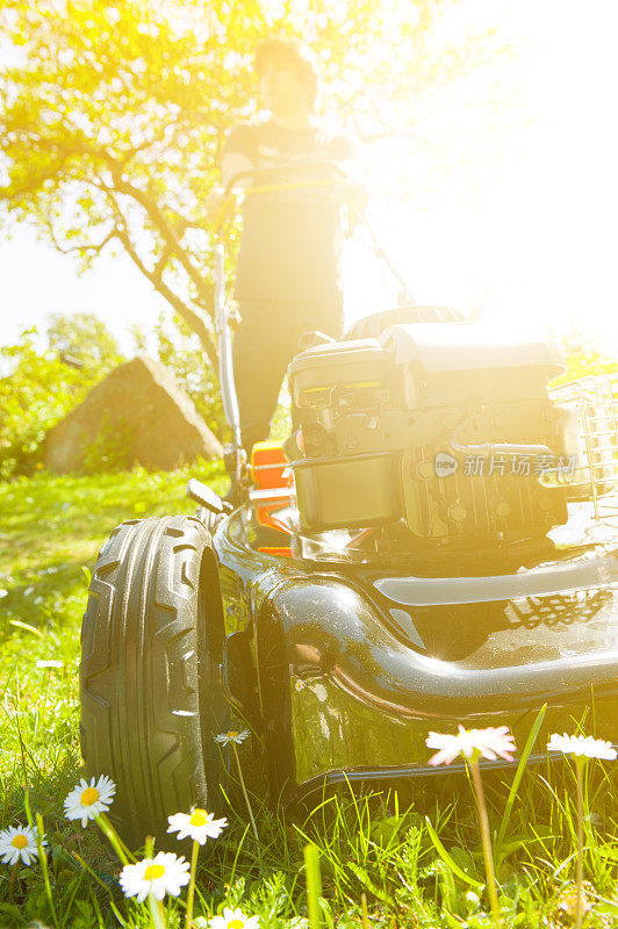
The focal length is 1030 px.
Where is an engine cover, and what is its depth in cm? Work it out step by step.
Location: (428, 432)
Endpoints: (300, 425), (562, 439)
Size in pixels = √((562 − 300)² + (439 − 425)²) = 262 px
Physical size ≈ 30.0 cm
Distance = focal length × physical size / size in pixels = 1030 × 30.0 / 262 = 117.9 cm
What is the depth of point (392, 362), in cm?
118.6
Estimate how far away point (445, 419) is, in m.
1.156
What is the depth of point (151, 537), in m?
1.148
